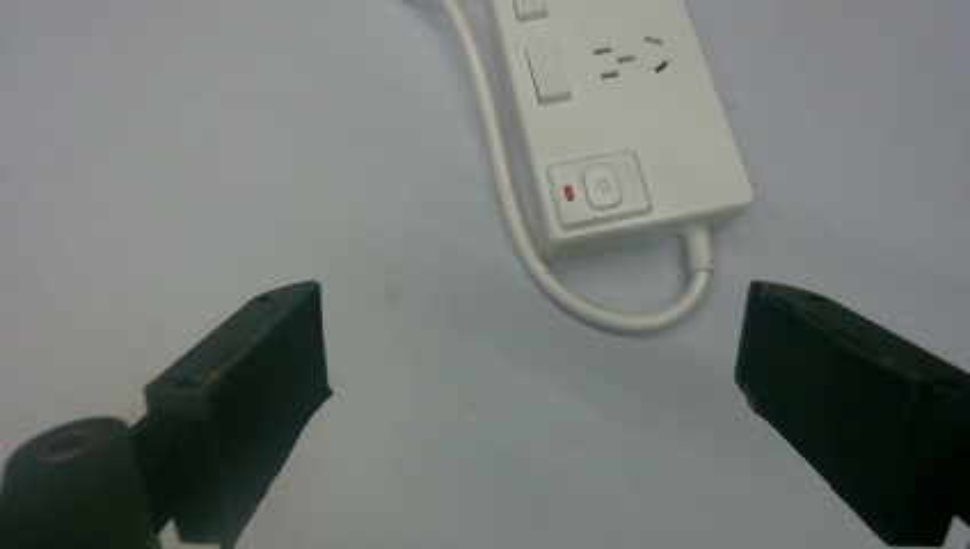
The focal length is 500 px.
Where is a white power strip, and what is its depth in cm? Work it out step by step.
Pixel: (625, 131)
Edges: (496, 180), (722, 112)
Apparent size = √((722 - 496)² + (180 - 112)²) = 236 px
Actual size ≈ 10.0 cm
Distance = focal length × actual size / apparent size = 500 × 10.0 / 236 = 21.2 cm
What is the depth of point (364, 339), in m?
0.214
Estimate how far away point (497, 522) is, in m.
0.193
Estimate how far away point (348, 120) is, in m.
0.243
